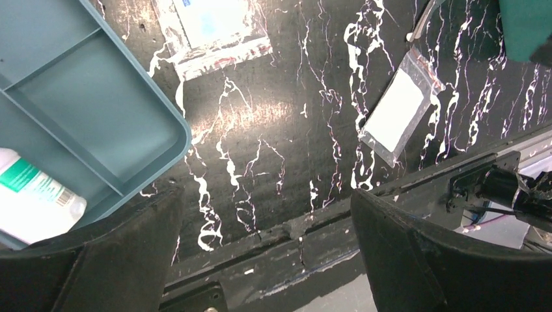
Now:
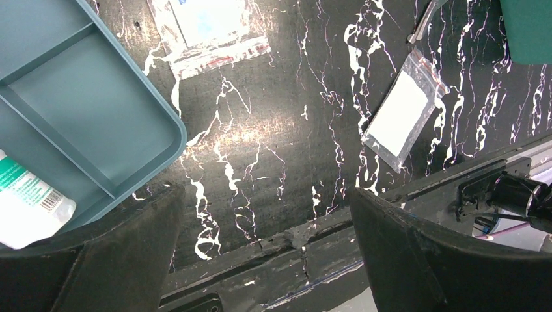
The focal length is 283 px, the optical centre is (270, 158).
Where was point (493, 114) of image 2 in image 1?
[486, 109]
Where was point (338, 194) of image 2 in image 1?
[334, 188]
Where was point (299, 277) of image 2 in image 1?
[296, 266]
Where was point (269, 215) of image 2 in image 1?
[268, 208]
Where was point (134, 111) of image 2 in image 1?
[140, 111]
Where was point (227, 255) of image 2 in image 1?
[228, 246]
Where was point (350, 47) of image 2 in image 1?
[350, 46]
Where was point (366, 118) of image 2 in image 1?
[363, 115]
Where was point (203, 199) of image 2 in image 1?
[206, 194]
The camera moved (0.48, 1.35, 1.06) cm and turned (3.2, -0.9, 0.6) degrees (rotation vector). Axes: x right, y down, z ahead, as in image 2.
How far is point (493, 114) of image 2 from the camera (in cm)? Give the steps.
Same point in image 1: (486, 109)
Lens distortion: small
Without the rotation = (486, 109) rotated by (-3.2, 0.9, -0.6) degrees = (491, 122)
Disparity in y = 122 - 114 = 8 px, too small to triangulate
Depth by eye ≈ 44.8 cm
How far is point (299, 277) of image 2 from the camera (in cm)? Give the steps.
Same point in image 1: (296, 266)
Lens distortion: small
Without the rotation = (296, 266) rotated by (-3.2, 0.9, -0.6) degrees = (302, 284)
Disparity in y = 284 - 277 = 7 px, too small to triangulate
Depth by eye ≈ 36.0 cm
